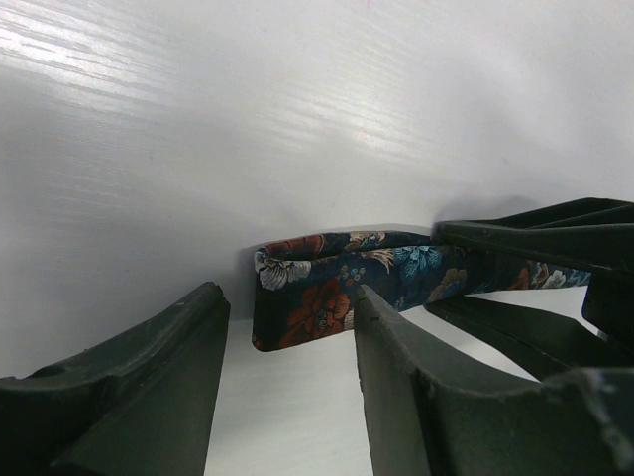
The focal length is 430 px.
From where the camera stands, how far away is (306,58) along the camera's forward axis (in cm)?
14.8

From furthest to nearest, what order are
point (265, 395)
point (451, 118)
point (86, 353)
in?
point (451, 118)
point (265, 395)
point (86, 353)

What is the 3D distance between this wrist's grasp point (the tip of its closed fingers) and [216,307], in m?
0.029

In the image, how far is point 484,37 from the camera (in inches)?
7.83

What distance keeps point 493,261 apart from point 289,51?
0.479 ft

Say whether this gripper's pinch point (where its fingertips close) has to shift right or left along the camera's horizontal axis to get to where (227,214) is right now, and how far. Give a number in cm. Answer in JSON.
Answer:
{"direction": "left", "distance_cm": 2.0}

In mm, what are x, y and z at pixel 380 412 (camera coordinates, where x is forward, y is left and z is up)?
(89, -13, -36)

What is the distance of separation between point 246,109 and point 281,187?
1.19 inches

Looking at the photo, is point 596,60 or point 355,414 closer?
point 355,414

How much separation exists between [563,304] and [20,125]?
35.1 cm

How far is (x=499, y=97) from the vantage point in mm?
217

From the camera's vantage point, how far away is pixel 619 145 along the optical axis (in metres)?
0.310

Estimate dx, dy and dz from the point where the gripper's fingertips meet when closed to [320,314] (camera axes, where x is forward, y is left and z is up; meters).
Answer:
(0.009, -0.012, -0.010)

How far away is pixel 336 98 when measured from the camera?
160 mm

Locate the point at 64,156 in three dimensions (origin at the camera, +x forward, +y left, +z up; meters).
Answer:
(0.113, 0.068, 0.022)

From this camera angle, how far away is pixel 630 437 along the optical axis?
31mm

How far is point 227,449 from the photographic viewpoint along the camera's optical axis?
171 mm

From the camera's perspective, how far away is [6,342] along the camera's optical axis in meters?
0.115

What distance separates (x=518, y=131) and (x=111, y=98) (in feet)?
0.665

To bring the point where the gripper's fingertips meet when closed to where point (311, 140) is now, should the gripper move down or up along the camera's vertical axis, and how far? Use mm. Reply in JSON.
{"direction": "up", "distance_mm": 54}

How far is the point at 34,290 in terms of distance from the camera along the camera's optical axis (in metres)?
0.116

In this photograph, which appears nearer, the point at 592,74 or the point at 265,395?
the point at 265,395

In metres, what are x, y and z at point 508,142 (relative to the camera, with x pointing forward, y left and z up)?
(0.231, -0.101, 0.051)

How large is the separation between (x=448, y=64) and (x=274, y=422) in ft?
0.566

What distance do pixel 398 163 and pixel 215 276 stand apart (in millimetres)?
92

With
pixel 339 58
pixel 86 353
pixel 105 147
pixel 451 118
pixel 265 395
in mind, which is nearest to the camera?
pixel 86 353
